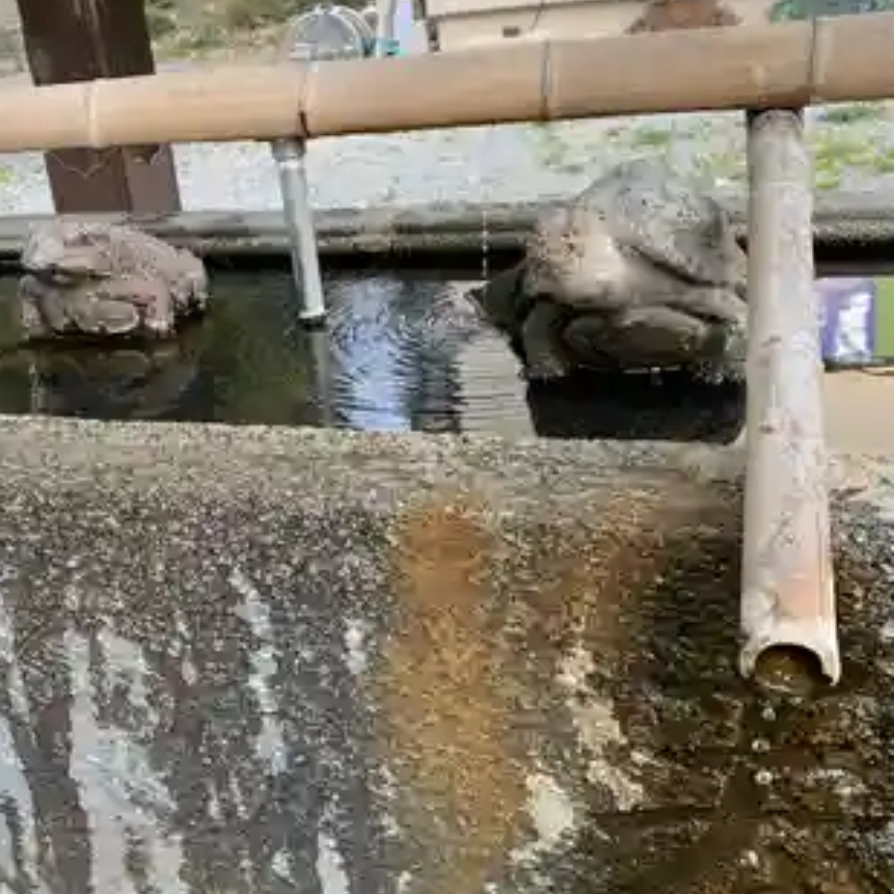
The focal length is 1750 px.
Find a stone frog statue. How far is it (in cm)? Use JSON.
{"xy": [626, 282], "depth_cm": 186.6}
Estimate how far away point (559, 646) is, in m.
1.334
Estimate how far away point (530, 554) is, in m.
1.319
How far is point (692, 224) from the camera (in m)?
1.889
